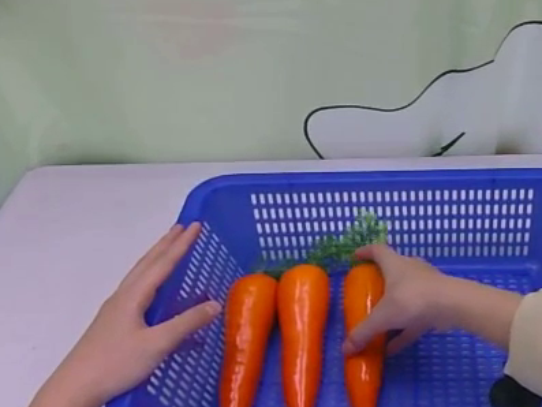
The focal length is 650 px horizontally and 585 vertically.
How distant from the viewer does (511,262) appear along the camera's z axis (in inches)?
22.77

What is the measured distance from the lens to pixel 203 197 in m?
0.580

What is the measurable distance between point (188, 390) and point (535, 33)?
465 millimetres

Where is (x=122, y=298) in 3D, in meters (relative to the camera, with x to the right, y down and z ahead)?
(-0.098, 0.071, 0.480)

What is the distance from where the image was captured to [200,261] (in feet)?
1.837

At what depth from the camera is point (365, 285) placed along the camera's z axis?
1.767 feet

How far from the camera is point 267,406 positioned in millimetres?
527

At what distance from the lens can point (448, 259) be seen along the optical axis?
1.951 ft

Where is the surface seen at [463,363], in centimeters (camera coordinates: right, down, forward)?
(15.5, 14.5, 51.9)

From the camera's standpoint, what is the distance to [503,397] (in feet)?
1.385

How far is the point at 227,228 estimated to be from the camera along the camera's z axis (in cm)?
59.7

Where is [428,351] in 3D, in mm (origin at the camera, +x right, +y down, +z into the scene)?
(129, 135, 530)

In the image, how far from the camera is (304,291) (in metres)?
0.561

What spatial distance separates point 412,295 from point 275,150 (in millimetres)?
351
